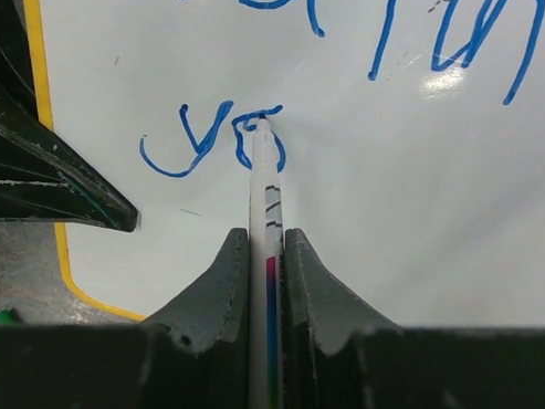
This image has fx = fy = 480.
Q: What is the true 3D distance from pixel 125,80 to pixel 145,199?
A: ~6.2 centimeters.
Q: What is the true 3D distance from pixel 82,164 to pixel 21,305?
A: ~15.2 centimeters.
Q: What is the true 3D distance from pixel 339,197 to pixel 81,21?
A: ~12.0 centimeters.
